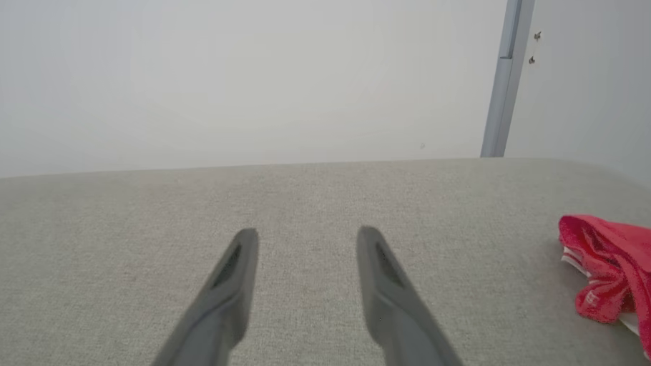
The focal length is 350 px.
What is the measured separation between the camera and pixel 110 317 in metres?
0.238

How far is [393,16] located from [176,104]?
38.1 centimetres

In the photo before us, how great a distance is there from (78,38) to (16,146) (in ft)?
0.846

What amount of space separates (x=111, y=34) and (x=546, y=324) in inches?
25.29

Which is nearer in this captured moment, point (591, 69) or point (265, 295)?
point (265, 295)

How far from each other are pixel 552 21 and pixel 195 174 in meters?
0.575

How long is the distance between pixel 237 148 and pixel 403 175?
0.337m

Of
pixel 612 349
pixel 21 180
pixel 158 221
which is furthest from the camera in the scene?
pixel 21 180

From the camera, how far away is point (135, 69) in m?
0.550

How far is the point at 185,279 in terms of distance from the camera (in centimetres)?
26.6

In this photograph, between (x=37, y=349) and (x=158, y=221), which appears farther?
(x=158, y=221)

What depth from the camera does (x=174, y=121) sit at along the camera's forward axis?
600 millimetres

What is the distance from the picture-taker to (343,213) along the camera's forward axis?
0.337 metres

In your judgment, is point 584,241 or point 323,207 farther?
point 323,207

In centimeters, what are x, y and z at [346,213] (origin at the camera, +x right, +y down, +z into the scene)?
(1.9, 2.9, 33.7)

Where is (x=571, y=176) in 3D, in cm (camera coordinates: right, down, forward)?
(27.4, -0.8, 40.9)

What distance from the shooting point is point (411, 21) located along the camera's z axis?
537 millimetres

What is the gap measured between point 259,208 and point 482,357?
8.82 inches

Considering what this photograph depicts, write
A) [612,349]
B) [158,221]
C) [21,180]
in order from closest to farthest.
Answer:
[612,349], [158,221], [21,180]

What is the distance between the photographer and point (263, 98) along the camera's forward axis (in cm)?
58.8

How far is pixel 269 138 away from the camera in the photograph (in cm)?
62.5

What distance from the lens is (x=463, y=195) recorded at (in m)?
0.365

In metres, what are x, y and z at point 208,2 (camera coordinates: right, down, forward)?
(-0.175, -0.271, 0.508)
